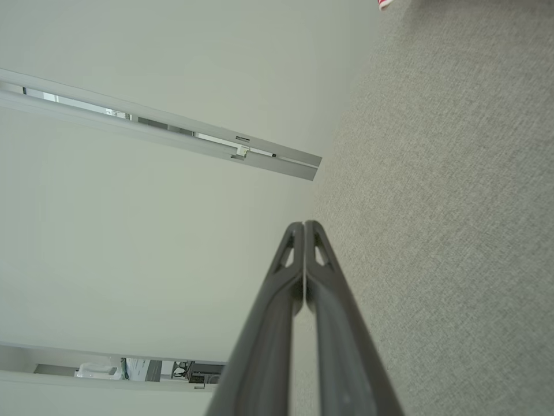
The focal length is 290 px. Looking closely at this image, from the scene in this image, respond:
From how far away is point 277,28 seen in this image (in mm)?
622

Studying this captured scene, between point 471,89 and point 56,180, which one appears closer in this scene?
point 471,89

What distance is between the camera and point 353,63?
66.3cm

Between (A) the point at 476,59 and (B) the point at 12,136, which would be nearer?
(A) the point at 476,59

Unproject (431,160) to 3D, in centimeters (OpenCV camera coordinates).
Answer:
(11.3, -3.5, 20.2)

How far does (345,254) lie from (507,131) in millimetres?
179

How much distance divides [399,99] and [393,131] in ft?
0.10

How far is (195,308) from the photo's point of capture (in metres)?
1.10

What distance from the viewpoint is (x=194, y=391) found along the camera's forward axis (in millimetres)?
1021

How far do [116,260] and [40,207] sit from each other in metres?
0.26

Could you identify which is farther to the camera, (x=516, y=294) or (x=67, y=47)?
(x=67, y=47)

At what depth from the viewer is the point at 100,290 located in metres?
1.02

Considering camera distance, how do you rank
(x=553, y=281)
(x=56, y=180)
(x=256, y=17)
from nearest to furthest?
(x=553, y=281), (x=256, y=17), (x=56, y=180)

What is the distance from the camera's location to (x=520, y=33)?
0.494 ft

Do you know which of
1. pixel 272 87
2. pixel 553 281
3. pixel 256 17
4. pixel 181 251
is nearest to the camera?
pixel 553 281

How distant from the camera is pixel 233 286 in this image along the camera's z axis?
1053 mm

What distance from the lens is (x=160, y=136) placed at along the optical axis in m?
0.74

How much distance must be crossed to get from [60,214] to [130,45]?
0.53 m

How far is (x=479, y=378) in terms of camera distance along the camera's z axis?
0.14 meters

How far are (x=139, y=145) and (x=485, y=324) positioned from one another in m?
0.80

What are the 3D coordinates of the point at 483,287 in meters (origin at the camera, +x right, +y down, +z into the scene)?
(0.114, 0.044, 0.148)

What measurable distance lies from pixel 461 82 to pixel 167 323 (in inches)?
48.18

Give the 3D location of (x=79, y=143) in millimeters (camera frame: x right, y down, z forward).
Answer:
(-502, -165, 742)
